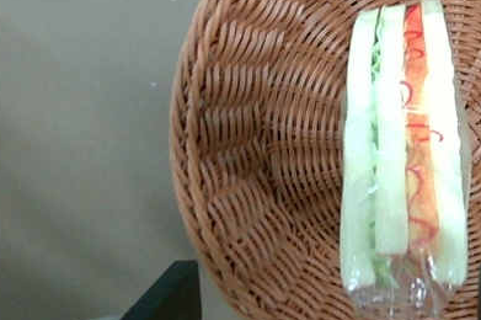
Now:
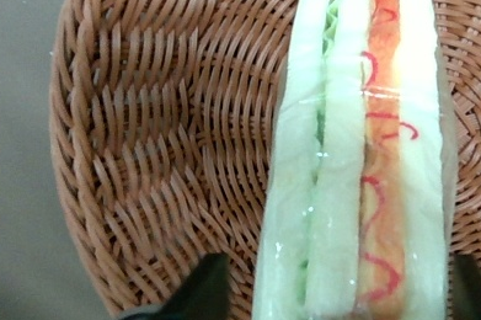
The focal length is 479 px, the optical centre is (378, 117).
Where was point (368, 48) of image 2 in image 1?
[405, 78]
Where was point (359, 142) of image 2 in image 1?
[403, 144]
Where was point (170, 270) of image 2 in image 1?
[252, 248]
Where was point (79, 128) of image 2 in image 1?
[191, 139]
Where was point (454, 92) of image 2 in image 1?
[466, 108]
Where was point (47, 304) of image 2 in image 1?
[146, 282]
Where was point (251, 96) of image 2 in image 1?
[309, 114]
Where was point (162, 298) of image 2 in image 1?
[248, 269]
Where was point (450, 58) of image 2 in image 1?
[463, 81]
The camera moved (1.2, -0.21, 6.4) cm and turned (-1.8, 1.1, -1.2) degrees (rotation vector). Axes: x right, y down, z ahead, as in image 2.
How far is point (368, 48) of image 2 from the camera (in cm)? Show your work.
Match in image 1: (405, 78)
Lens distortion: small
With the camera's turn undone = (405, 78) rotated by (1.8, -1.1, 1.2) degrees = (397, 63)
Disparity in x = 397 − 368 = 29 px
Pixels from centre = 397 − 378 = 19 px
Depth = (focal length × move right − pixels from centre × move ahead) / disparity = (479 × 1.2 − 19 × 6.4) / 29 = (574.8 − 121.6) / 29 = 453.2 / 29 = 15.6 cm
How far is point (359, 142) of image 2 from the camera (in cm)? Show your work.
Match in image 1: (403, 144)
Lens distortion: small
With the camera's turn undone = (403, 144) rotated by (1.8, -1.1, 1.2) degrees = (393, 129)
Disparity in x = 393 − 359 = 34 px
Pixels from centre = 393 − 378 = 15 px
Depth = (focal length × move right − pixels from centre × move ahead) / disparity = (479 × 1.2 − 15 × 6.4) / 34 = (574.8 − 96) / 34 = 478.8 / 34 = 14.1 cm
